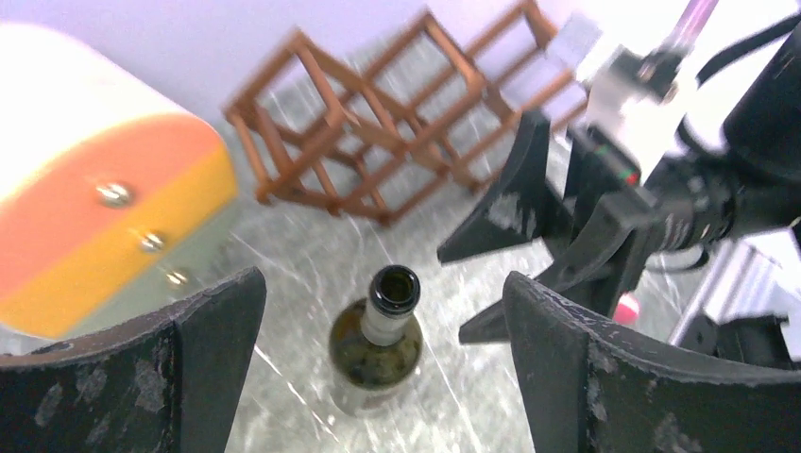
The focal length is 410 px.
Q1. What left-right shift would put the TCP in line with the wine bottle at 376,340? Use centimeters.
A1. left by 1.0 cm

Q2. How far forward until the jaws are level with the wine bottle at 376,340? Use centimeters.
A2. roughly 3.6 cm

